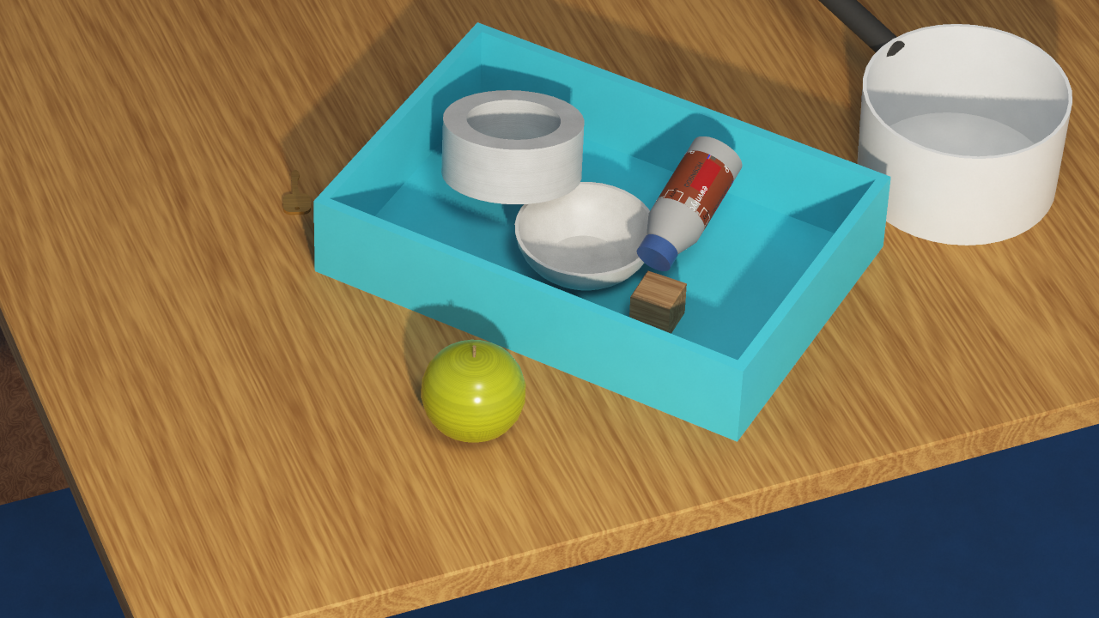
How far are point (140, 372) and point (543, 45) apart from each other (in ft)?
1.70

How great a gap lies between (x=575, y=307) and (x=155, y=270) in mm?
358

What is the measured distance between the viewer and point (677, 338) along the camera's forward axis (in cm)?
306.1

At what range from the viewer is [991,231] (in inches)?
128.07

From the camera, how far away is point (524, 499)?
3037 mm

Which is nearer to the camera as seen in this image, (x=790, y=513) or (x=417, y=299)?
(x=417, y=299)

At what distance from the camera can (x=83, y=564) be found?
166.55 inches

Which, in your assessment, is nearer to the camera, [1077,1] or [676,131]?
[676,131]

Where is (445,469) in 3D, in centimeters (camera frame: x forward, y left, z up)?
(305.7, 7.9, -12.3)

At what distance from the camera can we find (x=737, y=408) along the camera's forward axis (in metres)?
3.07

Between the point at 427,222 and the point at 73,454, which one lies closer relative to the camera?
the point at 73,454

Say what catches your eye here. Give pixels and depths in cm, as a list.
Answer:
- bottle (689, 201): 316.3 cm

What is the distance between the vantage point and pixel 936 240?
3.26 m

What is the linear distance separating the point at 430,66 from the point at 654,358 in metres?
0.45

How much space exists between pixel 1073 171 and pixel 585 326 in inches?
19.17

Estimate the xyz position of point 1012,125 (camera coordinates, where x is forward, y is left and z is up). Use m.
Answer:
(3.361, -0.387, 0.153)

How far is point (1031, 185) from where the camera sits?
323.8cm

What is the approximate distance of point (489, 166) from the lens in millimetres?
3186
